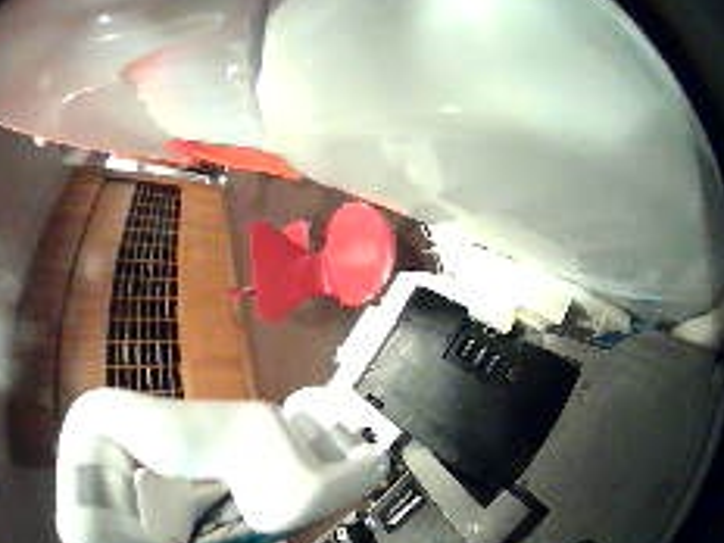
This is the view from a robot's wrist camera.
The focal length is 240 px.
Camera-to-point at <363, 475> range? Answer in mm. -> about 204 millimetres
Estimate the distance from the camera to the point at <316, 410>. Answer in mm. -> about 275 millimetres
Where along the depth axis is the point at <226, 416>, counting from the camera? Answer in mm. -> about 179 millimetres
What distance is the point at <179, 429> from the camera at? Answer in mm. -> about 138 millimetres
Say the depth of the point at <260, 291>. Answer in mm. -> about 952 millimetres
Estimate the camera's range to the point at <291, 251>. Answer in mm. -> about 1176 millimetres
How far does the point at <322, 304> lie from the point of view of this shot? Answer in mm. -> about 1774 millimetres
